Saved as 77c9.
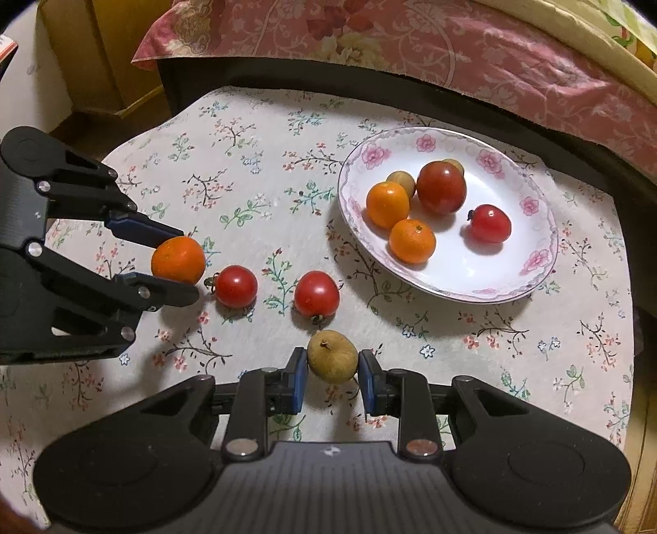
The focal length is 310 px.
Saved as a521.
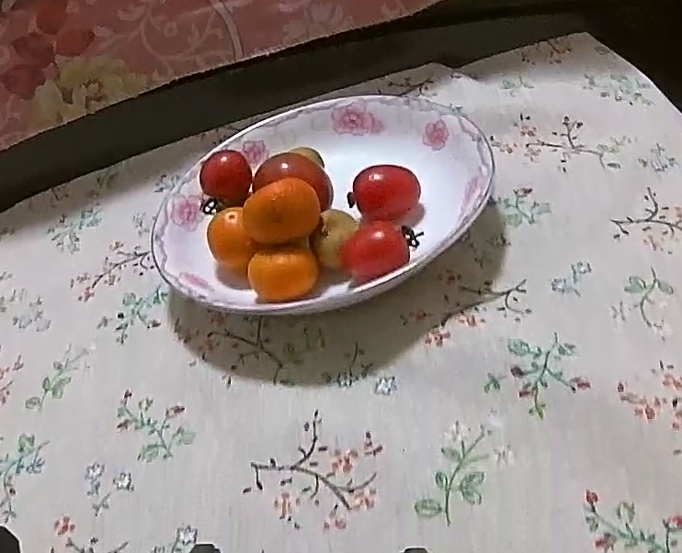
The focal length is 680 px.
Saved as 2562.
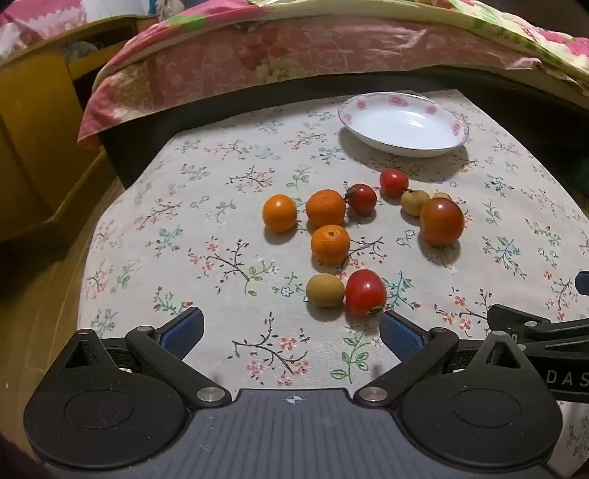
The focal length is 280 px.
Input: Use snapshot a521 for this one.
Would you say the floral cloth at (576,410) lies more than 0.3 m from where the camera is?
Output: no
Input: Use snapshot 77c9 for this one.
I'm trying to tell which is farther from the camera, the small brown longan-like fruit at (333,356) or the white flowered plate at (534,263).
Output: the white flowered plate
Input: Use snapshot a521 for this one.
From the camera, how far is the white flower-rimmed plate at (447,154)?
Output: 0.370 m
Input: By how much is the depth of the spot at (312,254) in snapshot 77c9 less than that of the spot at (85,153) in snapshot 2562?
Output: 0.484 m
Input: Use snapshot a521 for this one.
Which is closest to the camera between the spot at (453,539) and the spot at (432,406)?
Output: the spot at (453,539)
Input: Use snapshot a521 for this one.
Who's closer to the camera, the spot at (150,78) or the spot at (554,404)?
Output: the spot at (554,404)
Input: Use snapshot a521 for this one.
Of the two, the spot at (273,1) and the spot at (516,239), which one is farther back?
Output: the spot at (273,1)
